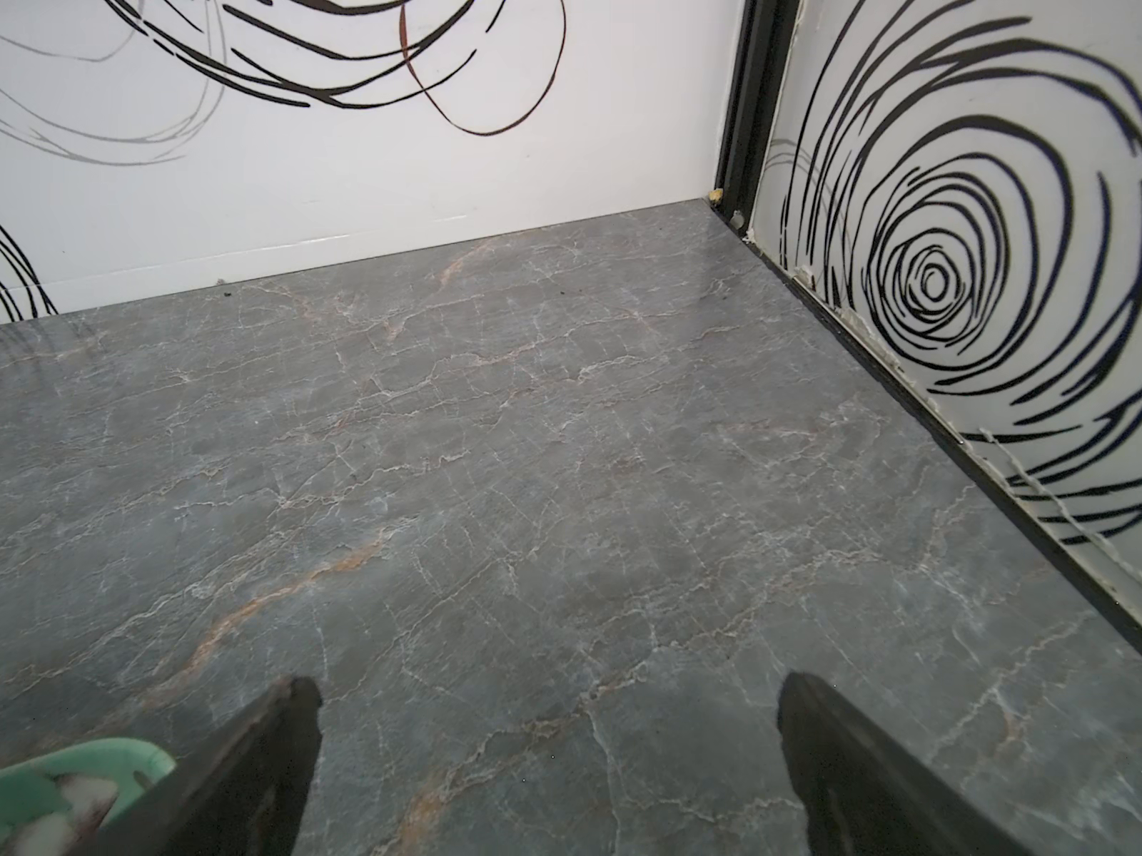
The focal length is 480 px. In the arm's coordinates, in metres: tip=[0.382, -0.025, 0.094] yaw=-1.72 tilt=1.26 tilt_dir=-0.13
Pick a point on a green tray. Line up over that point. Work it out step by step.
Green tray: at (30, 809)
Where the gripper would land: (567, 795)
Error right in the picture: about -0.181 m
Error up in the picture: about 0.000 m
Picture right, in the arm's axes = (cos(yaw), sin(yaw)) = (cos(-1.72), sin(-1.72)) = (-0.149, -0.989)
Picture up, in the arm's axes = (-sin(yaw), cos(yaw)) = (0.989, -0.149)
Move = error right * picture right + error up * picture up = -0.181 * (-0.149, -0.989) + 0.000 * (0.989, -0.149) = (0.027, 0.179) m
Target = tip + move = (0.382, -0.025) + (0.027, 0.179) = (0.409, 0.154) m
Distance to move = sqrt(0.027^2 + 0.179^2) = 0.181 m
Lined up before the move (within 0.02 m)? 0.181 >= 0.02, so no
